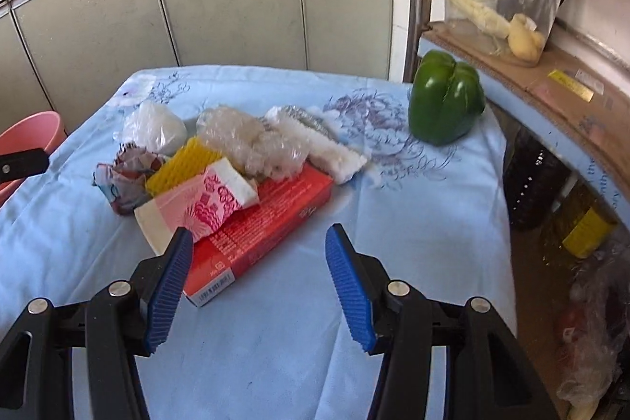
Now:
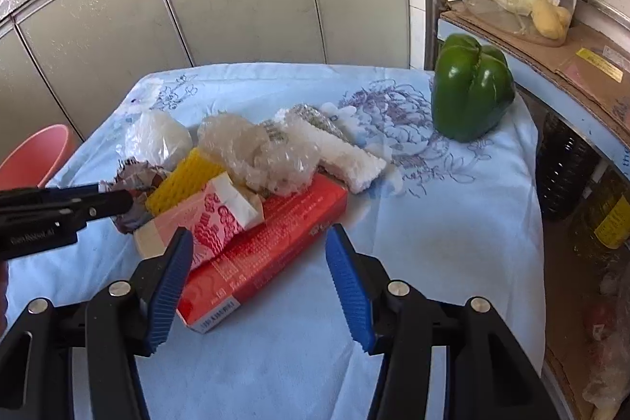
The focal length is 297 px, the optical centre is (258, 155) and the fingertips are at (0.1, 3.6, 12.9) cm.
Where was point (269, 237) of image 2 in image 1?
[264, 217]
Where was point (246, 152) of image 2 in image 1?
[246, 139]
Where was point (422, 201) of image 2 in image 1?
[399, 194]
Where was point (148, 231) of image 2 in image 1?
[147, 209]
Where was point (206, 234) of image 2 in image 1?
[205, 212]
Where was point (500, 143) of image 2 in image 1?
[470, 148]
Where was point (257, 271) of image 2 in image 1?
[253, 247]
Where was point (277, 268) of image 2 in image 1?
[270, 245]
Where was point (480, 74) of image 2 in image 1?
[454, 85]
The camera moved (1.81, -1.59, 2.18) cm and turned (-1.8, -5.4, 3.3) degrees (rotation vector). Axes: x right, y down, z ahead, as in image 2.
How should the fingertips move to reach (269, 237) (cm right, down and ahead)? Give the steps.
Same point in image 1: (264, 217)
Lens distortion: small
Without the rotation = (264, 217) rotated by (1.8, 5.4, -3.3) degrees = (295, 206)
Shift in y = 206 - 237 = -31 px
Pixels from centre = 206 - 155 = 51 px
Depth = (focal length * move down - pixels from centre * move ahead) / shift = (297 * (-1.59) - 51 * 2.18) / (-31) = (-472.23 - 111.18) / (-31) = -583.41 / (-31) = 18.8 cm
Right of the camera = (x - centre x) * depth / focal length = (269 - 258) * 18.8 / 297 = 0.7 cm
Down from the camera = (y - centre y) * depth / focal length = (237 - 155) * 18.8 / 297 = 5.2 cm
From the fingertips = (right, down, depth) - fingertips = (0.7, 5.2, 18.8) - (0.1, 3.6, 12.9) = (0.6, 1.6, 5.9) cm
Is that point where the fingertips would close? no
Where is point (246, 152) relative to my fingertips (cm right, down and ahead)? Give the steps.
Same point in image 1: (246, 139)
Lens distortion: small
Without the rotation = (246, 139) rotated by (1.8, 5.4, -3.3) degrees = (273, 130)
Shift in x = 273 - 246 = 27 px
Pixels from centre = 273 - 258 = 15 px
Depth = (focal length * move right - pixels from centre * move ahead) / shift = (297 * 1.81 - 15 * 2.18) / 27 = (537.57 - 32.7) / 27 = 504.87 / 27 = 18.7 cm
Right of the camera = (x - centre x) * depth / focal length = (246 - 258) * 18.7 / 297 = -0.8 cm
Down from the camera = (y - centre y) * depth / focal length = (152 - 155) * 18.7 / 297 = -0.2 cm
From the fingertips = (right, down, depth) - fingertips = (-0.8, -0.2, 18.7) - (0.1, 3.6, 12.9) = (-0.9, -3.8, 5.8) cm
Is that point where the fingertips would close? no
